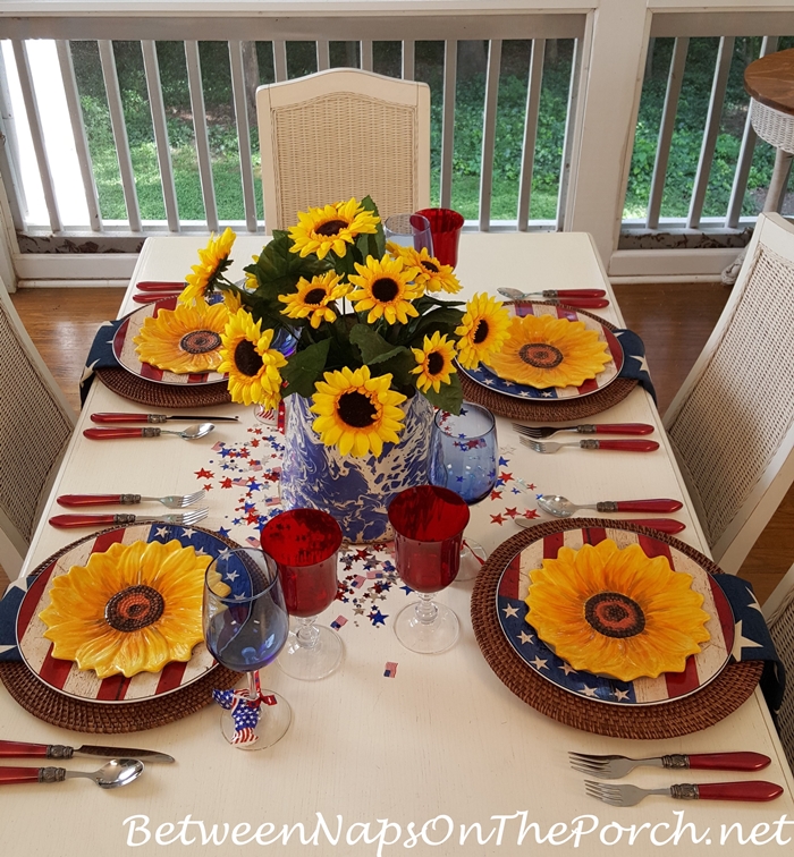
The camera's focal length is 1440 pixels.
<question>If you stretched a string from the flag patterned plate near (599, 684) straight to the brown wicker placemat near (581, 706), how long would it be?</question>
<answer>0.1 ft</answer>
<question>What's the camera depth reading for the brown wicker placemat near (581, 706)?</question>
<answer>5.1 ft</answer>
<question>Tell me the distance from the camera to the red stemmed glass near (305, 586).</question>
<answer>5.0 ft</answer>
<question>Work out how far the dinner fork near (666, 762) is from the camera's viewpoint.</question>
<answer>5.0 ft</answer>
<question>Tell me the distance from the camera to the flag patterned plate near (599, 684).</question>
<answer>5.2 ft</answer>
<question>What's the depth to the blue wine glass near (248, 634)?</question>
<answer>4.9 ft</answer>
